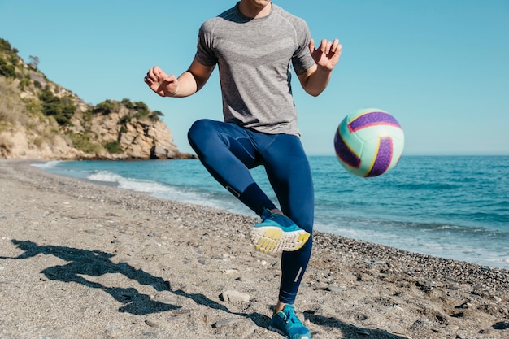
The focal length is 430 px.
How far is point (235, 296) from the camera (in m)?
4.12
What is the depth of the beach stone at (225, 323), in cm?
337.1
